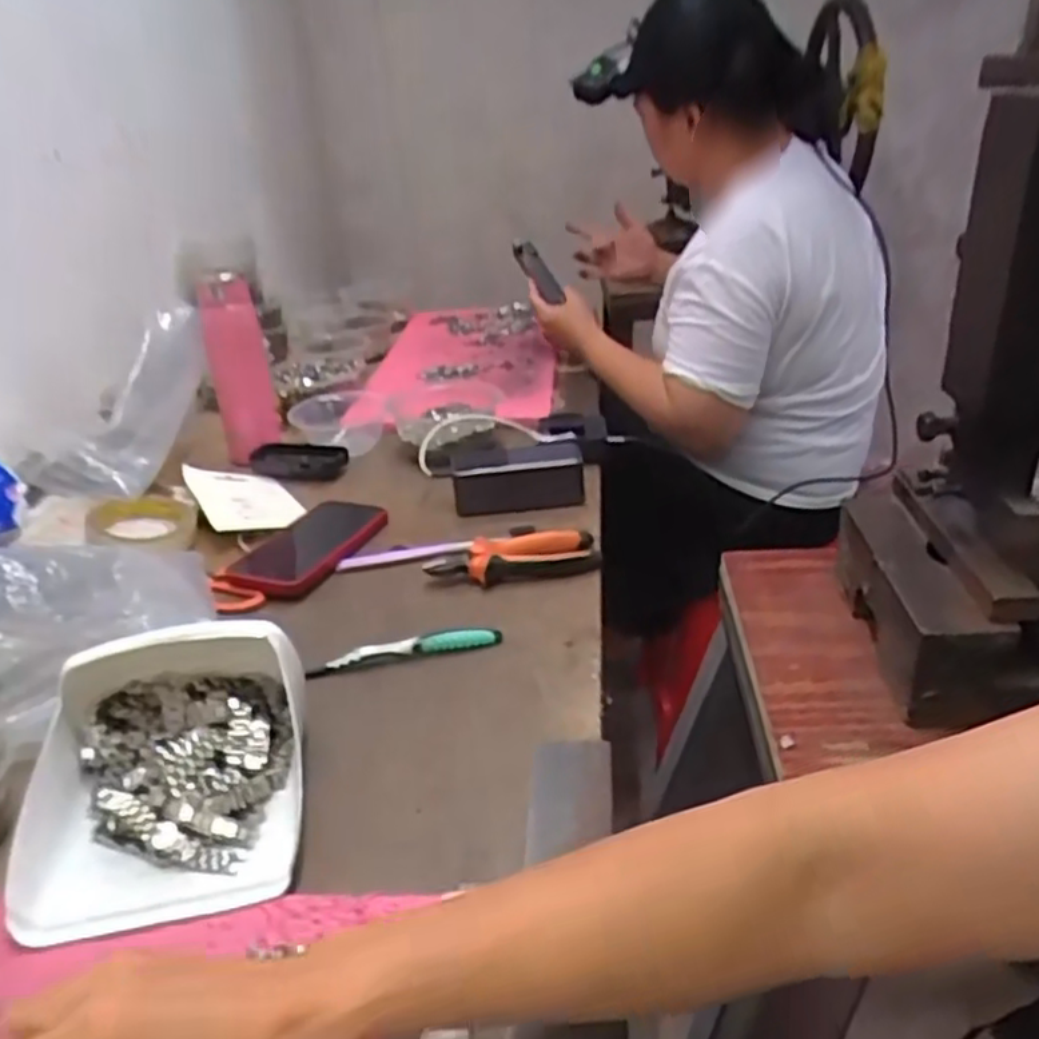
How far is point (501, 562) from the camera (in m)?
0.737
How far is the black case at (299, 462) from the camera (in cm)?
98.6
